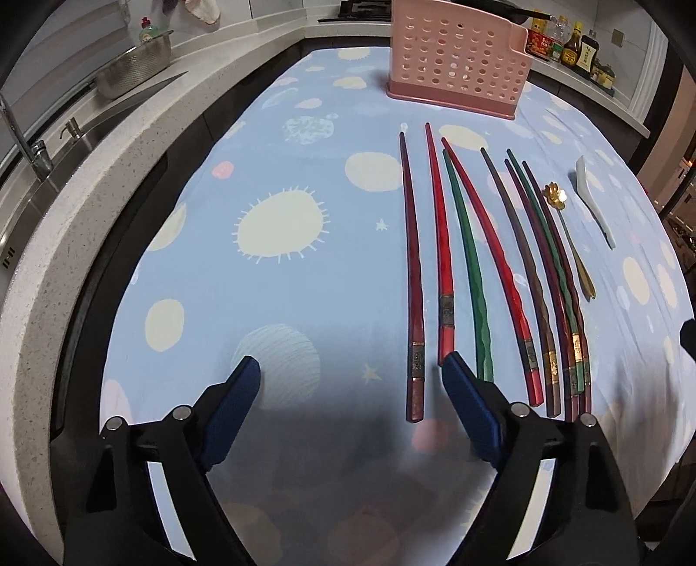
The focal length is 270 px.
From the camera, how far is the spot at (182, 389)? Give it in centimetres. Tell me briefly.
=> Looks like 12.2 centimetres.
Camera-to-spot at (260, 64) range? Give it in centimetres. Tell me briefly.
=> Roughly 34.4 centimetres from the viewpoint.
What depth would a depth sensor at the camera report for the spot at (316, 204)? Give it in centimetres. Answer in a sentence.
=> The spot at (316, 204) sits about 18.1 centimetres away.
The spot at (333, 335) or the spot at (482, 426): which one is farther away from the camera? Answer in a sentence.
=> I think the spot at (333, 335).
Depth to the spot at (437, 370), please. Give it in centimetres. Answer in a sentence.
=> The spot at (437, 370) sits about 12.6 centimetres away.
